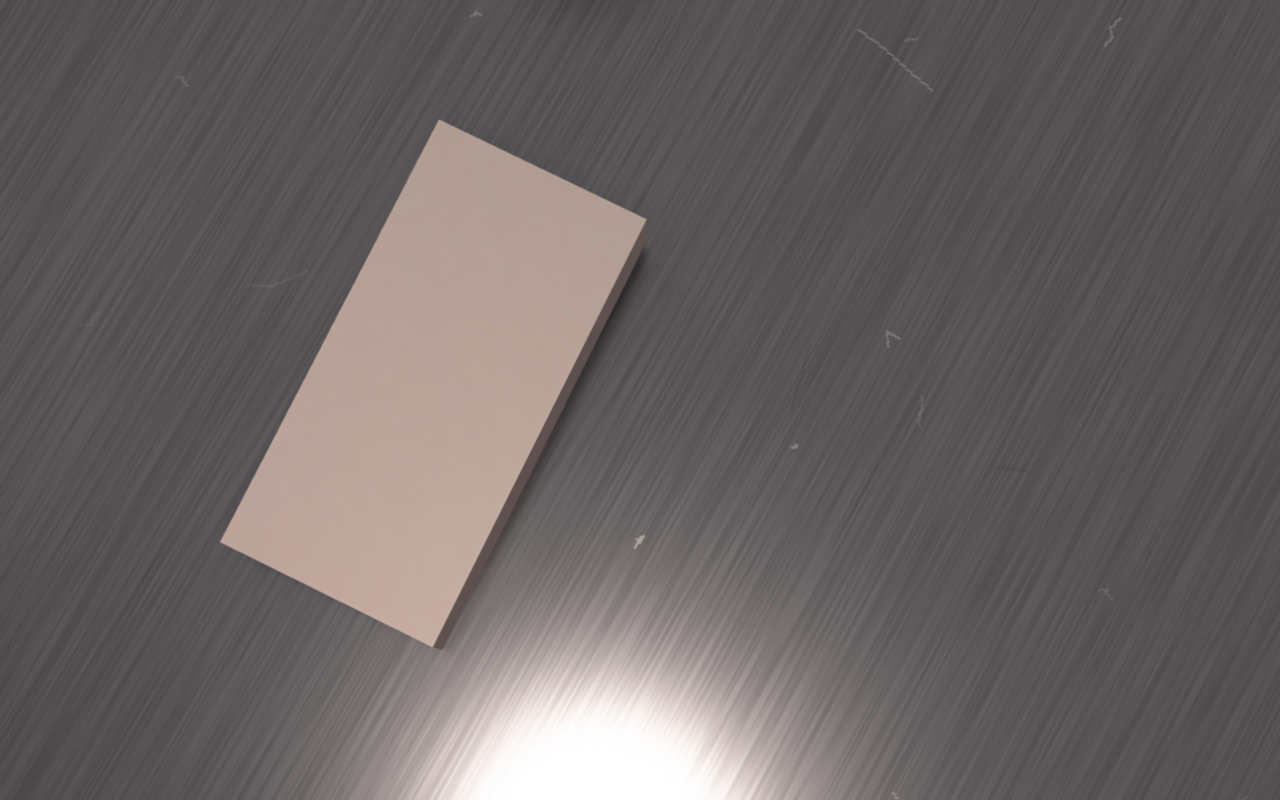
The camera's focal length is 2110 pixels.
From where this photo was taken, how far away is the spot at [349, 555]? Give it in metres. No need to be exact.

0.45 m

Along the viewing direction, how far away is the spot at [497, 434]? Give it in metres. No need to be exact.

0.45 m

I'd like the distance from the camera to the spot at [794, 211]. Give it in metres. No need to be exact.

0.48 m

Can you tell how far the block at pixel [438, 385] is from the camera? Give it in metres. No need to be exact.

0.45 m

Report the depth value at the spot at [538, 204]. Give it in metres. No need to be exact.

0.46 m

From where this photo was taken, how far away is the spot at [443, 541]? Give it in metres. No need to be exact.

0.45 m

